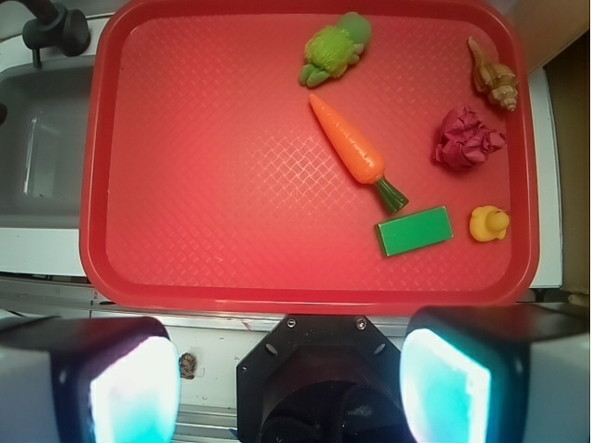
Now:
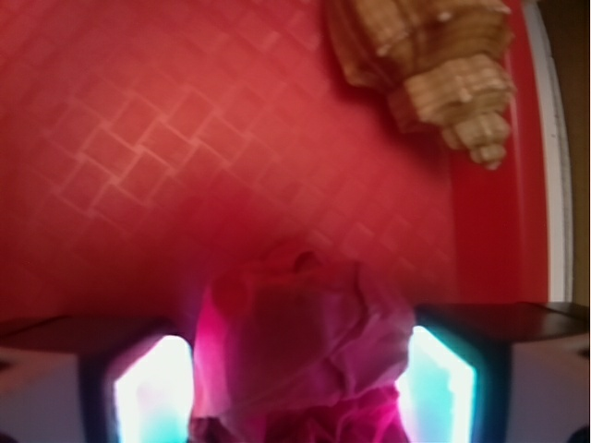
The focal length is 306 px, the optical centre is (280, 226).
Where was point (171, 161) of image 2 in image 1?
[434, 103]
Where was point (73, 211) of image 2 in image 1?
[412, 110]
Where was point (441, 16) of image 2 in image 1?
[499, 77]
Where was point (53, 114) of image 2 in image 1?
[411, 89]
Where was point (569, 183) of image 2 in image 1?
[555, 133]
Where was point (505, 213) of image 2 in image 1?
[520, 126]
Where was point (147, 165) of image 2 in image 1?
[429, 103]
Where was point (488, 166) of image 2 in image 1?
[511, 109]
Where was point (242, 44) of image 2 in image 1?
[452, 81]
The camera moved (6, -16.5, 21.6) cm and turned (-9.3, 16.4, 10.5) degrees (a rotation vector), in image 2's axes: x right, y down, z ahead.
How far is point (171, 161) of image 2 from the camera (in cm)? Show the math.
Same point in image 1: (434, 103)
Lens distortion: small
Without the rotation = (434, 103) rotated by (9.3, -16.4, -10.5) degrees = (316, 36)
Disparity in x = 316 - 171 = 145 px
Pixels from centre = 316 - 280 = 36 px
Depth = (focal length * move right - pixels from centre * move ahead) / disparity = (306 * 6 - 36 * 21.6) / 145 = (1836 - 777.6) / 145 = 1058.4 / 145 = 7.3 cm
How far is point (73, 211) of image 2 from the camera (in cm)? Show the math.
Same point in image 1: (412, 110)
Lens distortion: too large to triangulate
Depth ~ 6.1 cm
